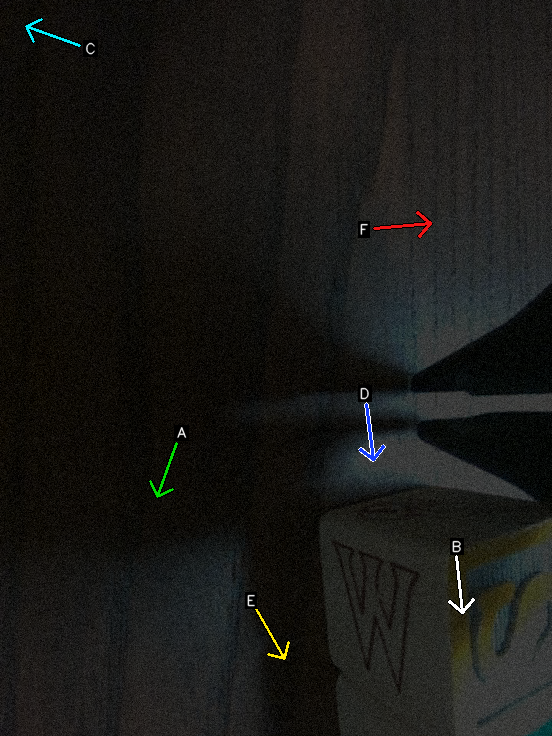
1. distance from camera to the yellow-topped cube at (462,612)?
6.4 cm
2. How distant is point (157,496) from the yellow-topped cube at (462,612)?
4.7 cm
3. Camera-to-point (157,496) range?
7.5 cm
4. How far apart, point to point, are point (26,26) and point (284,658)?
10.4 cm
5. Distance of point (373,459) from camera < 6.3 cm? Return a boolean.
false
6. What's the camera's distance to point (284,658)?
8.2 cm
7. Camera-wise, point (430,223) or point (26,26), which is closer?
point (26,26)
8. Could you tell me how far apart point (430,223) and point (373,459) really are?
5.0 cm
